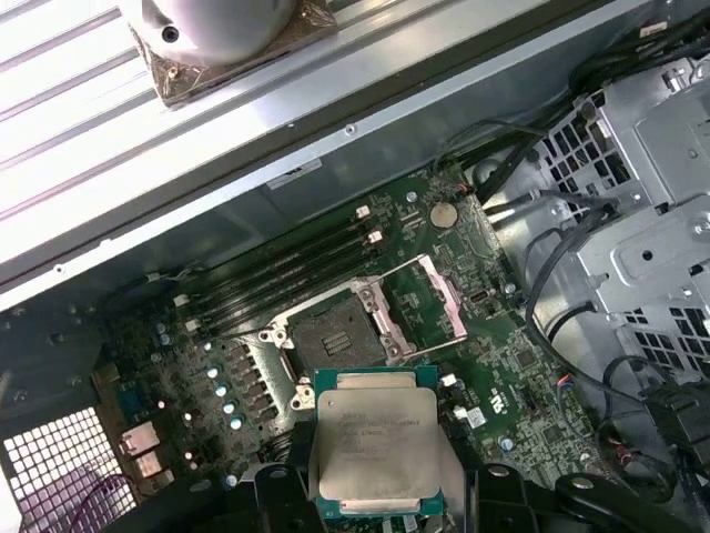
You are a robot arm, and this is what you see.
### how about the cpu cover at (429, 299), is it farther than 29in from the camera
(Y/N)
N.

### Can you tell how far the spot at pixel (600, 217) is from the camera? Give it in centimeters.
26.6

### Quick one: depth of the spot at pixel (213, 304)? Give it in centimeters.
33.0

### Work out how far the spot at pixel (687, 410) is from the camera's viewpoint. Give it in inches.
9.8

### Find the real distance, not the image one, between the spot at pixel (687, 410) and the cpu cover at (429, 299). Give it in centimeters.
16.7

